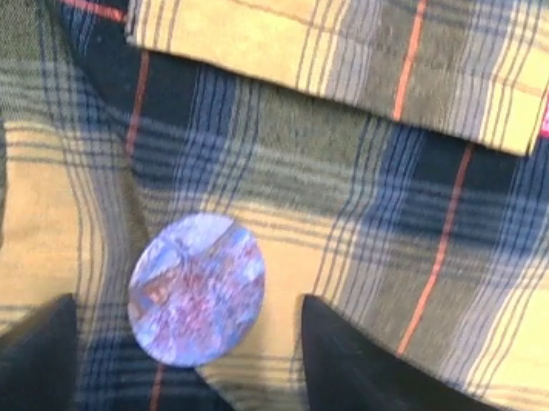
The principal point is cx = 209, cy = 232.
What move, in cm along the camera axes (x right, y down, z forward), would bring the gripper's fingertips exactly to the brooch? (0.2, -0.3, 1.7)
